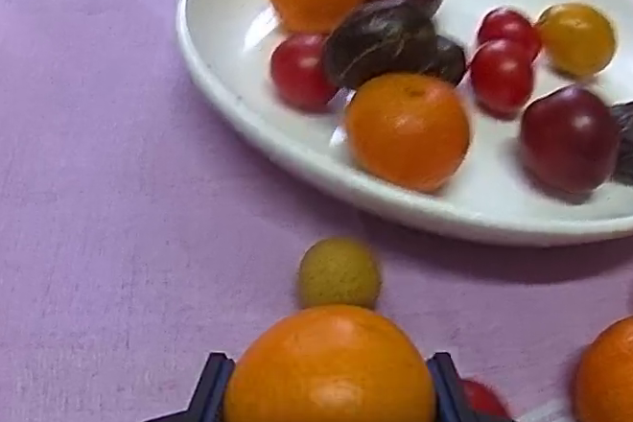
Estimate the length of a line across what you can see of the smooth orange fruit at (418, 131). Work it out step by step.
True size ≈ 4.2 cm
Opposite edges: (347, 108), (467, 148)
Apparent size = √((467 - 347)² + (148 - 108)²) = 126 px
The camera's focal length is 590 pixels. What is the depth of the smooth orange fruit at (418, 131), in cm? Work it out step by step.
Depth = focal length · true size / apparent size = 590 · 4.2 / 126 = 19.7 cm
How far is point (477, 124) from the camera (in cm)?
23.9
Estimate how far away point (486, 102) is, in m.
0.236
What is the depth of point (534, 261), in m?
0.202
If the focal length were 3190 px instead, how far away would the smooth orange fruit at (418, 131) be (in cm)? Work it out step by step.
Depth = focal length · true size / apparent size = 3190 · 4.2 / 126 = 106.3 cm
